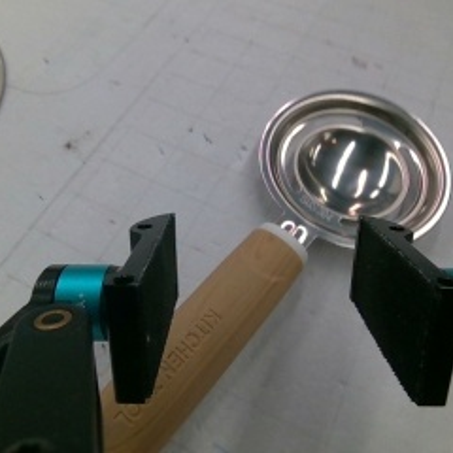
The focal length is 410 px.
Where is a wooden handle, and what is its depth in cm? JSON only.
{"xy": [219, 316], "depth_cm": 12.3}
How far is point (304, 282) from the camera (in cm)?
14.7
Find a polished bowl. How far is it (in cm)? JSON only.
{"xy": [352, 155], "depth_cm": 16.6}
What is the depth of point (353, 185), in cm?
16.1
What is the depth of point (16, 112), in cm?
18.8
